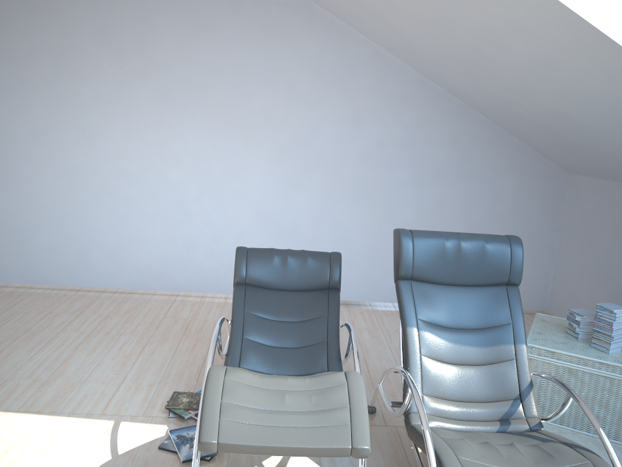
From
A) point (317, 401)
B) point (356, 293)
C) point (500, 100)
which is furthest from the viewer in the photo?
point (356, 293)

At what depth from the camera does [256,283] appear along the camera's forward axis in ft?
11.8

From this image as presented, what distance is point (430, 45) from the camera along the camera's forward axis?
410 centimetres

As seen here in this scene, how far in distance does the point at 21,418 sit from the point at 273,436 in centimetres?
200

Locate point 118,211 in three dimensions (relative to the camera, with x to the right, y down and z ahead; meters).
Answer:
(-1.90, -0.21, 5.33)

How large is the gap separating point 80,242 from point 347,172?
275 centimetres

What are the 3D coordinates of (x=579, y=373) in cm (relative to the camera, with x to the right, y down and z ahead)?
(169, 88, 339)

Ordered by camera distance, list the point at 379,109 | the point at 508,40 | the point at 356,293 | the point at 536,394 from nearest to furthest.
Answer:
the point at 508,40 < the point at 536,394 < the point at 379,109 < the point at 356,293

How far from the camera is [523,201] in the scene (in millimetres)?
5479

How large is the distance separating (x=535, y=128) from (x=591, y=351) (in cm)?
199

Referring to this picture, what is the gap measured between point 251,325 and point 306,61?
2.85 meters

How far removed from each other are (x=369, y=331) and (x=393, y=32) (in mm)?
2586

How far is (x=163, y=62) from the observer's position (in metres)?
5.07

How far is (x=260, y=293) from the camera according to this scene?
3.57m

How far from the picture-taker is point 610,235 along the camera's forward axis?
470cm

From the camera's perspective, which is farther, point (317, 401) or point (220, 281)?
point (220, 281)

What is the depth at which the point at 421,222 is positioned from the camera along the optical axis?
5479mm

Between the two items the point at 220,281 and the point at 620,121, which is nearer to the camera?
the point at 620,121

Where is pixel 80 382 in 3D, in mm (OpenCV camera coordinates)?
(-1558, 1008, 3640)

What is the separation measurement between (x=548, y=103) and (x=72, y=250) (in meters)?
4.49

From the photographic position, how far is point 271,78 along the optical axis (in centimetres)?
514

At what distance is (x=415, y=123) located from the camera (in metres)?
5.28

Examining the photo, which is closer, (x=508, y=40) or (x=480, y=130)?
(x=508, y=40)
